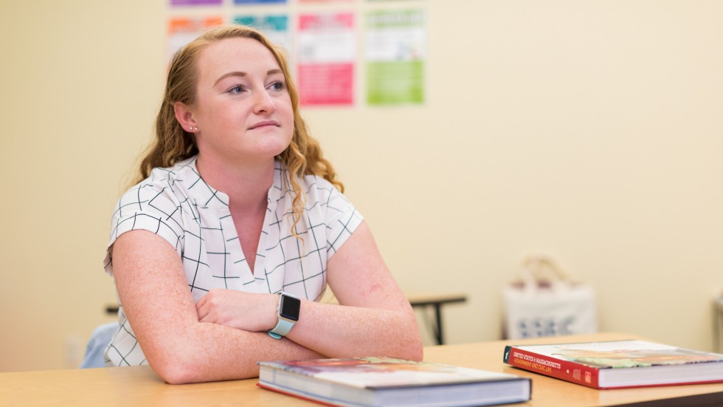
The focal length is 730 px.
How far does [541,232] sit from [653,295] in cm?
62

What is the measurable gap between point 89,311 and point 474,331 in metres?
2.00

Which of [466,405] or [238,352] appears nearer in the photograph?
[466,405]

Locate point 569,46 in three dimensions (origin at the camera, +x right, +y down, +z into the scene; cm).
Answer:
(103, -78, 360)

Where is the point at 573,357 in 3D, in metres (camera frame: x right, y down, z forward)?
(0.32, 0.23, 1.09)

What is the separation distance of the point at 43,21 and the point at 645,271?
3352 millimetres

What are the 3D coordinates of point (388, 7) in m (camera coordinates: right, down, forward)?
(0.14, -0.99, 3.67)

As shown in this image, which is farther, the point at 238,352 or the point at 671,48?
the point at 671,48

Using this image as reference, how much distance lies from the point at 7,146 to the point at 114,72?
0.70 metres

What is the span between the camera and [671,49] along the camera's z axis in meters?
3.56

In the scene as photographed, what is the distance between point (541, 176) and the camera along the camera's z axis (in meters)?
3.61

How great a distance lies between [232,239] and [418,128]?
2.27 meters

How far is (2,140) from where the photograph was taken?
3.86 m

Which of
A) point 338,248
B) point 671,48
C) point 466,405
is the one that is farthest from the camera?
point 671,48

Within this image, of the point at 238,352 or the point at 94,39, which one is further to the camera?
the point at 94,39

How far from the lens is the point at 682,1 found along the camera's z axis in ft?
11.6

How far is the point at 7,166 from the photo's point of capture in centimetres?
386

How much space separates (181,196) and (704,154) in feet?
9.58

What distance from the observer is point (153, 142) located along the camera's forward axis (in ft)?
5.58

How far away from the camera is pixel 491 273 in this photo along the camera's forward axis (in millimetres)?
3631

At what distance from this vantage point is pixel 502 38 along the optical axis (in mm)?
3613

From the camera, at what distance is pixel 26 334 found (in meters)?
3.85

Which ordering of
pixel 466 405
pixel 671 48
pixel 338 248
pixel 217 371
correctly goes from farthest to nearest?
pixel 671 48, pixel 338 248, pixel 217 371, pixel 466 405
